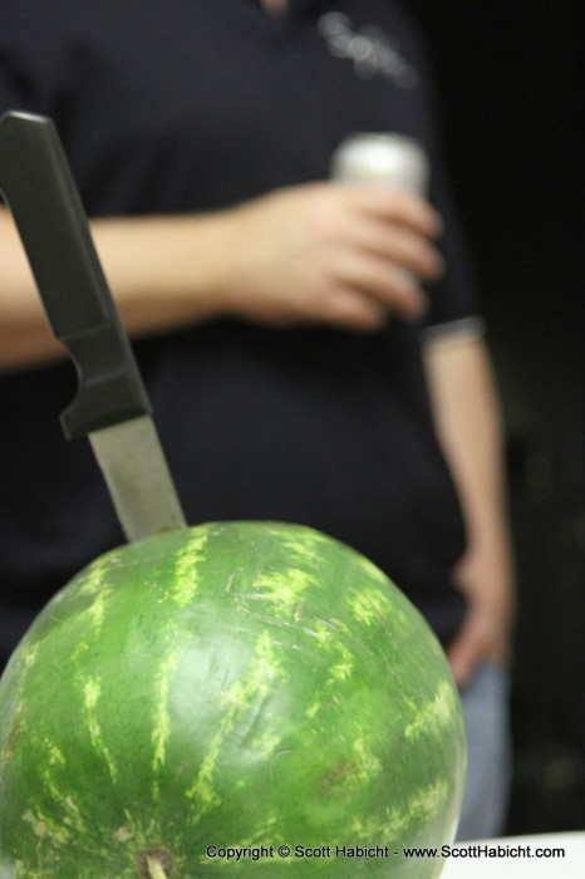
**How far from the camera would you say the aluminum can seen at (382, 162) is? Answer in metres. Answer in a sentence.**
The camera's distance to the aluminum can seen at (382, 162) comes out to 1.24 metres.

